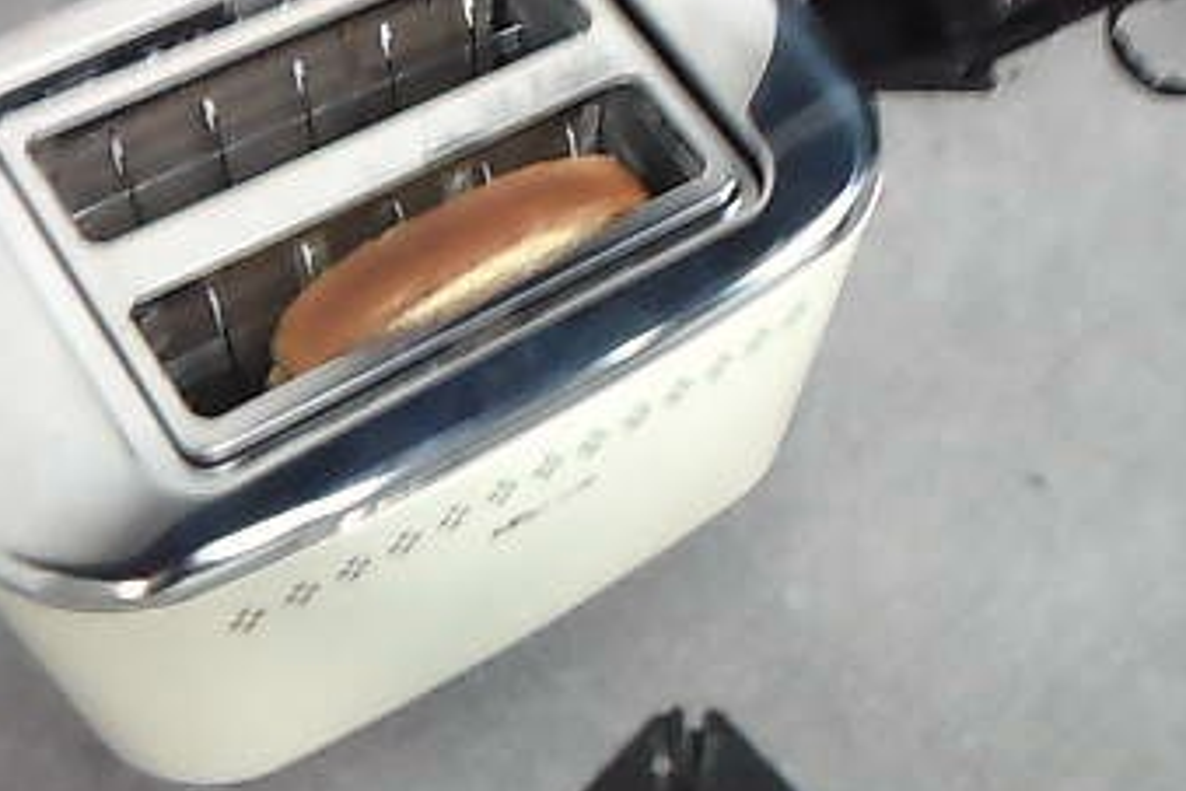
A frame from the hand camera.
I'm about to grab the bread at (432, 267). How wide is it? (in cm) 2.5 cm
